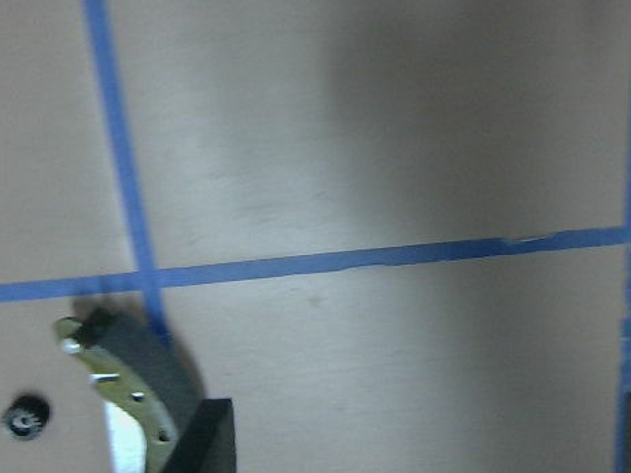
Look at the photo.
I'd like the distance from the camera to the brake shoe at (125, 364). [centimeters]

approx. 29 cm

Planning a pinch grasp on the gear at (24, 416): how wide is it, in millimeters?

approx. 20 mm

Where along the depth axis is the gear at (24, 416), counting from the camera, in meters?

approx. 0.32 m

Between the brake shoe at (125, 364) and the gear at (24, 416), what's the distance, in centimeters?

approx. 8 cm

